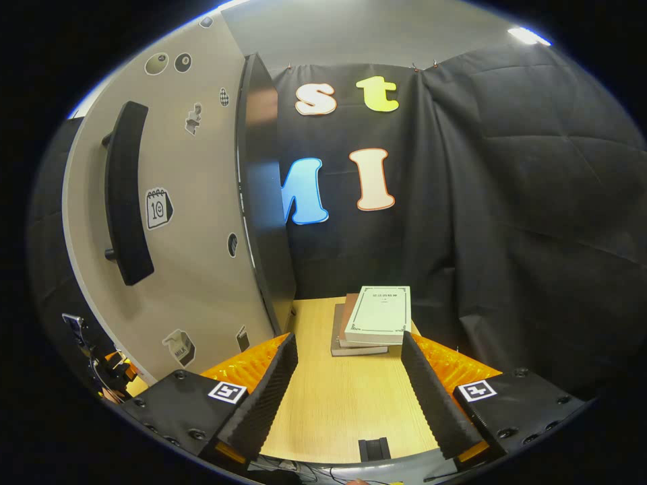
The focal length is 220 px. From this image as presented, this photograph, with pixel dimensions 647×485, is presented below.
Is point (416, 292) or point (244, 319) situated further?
point (416, 292)

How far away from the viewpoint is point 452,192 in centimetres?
68.8

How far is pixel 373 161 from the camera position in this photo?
803 mm

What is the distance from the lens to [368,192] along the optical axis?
0.825m

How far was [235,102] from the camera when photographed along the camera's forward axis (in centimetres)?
31.5

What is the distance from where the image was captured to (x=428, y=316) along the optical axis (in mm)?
838

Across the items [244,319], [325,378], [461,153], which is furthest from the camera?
[461,153]

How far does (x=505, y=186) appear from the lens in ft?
1.566

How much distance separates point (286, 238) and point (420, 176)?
588mm

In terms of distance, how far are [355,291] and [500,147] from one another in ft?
2.811

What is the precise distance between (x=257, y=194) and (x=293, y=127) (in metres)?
0.578

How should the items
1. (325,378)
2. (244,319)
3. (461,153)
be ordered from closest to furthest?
(244,319) → (325,378) → (461,153)

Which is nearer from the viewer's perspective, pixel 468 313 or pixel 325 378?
pixel 325 378

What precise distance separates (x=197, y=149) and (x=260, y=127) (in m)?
0.282

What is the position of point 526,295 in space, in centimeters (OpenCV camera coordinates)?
(62.4, 18.7, 42.5)

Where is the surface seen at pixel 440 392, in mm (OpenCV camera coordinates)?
(48, 74, 60)

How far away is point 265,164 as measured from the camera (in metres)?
0.500

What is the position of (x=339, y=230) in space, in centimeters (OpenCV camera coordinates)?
(6.3, -5.4, 85.9)

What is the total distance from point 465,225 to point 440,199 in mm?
157

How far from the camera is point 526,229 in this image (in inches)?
16.83

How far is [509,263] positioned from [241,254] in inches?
29.73

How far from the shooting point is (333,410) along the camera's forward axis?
0.337 m

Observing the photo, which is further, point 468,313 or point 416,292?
point 416,292
